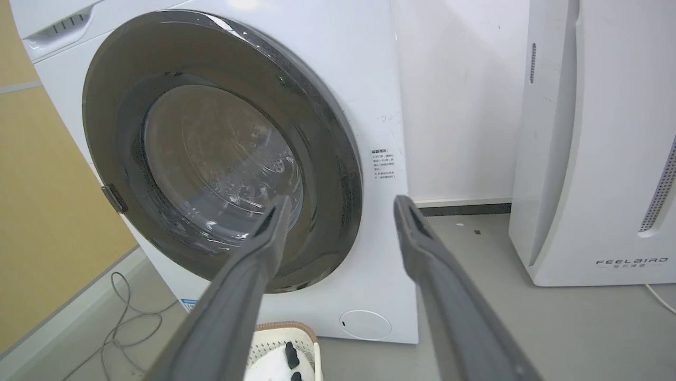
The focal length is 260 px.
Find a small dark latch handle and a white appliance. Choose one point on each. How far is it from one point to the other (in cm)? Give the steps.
Small dark latch handle: at (113, 198), depth ≈ 47.5 cm
White appliance: at (597, 159), depth ≈ 44.7 cm
Difference across the image ≈ 88.8 cm
Depth difference = 47.5 - 44.7 = 2.8 cm
Distance = sqrt(difference across the image^2 + depth difference^2) = sqrt(88.8^2 + 2.8^2) = 88.8 cm
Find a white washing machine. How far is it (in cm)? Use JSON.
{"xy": [369, 95], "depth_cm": 32.9}
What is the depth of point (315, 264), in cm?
44.8
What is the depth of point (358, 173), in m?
0.34
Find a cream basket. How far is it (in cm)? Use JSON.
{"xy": [280, 338], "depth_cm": 55.0}
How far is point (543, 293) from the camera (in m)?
0.64
